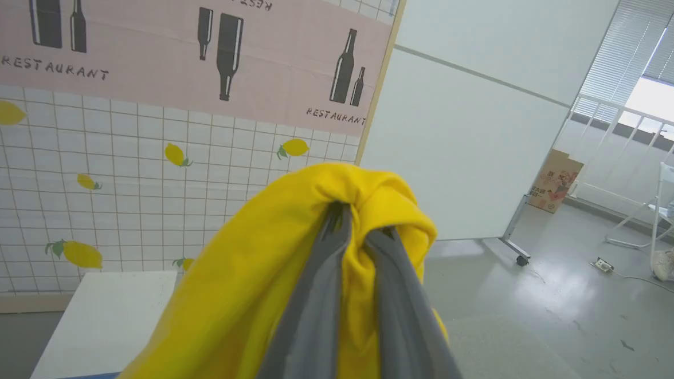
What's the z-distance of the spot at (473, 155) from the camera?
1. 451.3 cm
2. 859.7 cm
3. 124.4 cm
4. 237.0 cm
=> 3.
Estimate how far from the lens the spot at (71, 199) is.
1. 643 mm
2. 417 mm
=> 1.
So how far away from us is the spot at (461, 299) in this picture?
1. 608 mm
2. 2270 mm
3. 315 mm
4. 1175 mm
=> 4.
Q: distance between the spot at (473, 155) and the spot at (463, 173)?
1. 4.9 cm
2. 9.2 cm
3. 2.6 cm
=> 2.
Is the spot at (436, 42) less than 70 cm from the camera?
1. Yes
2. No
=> 2.
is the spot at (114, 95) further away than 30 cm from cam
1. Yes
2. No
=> 1.
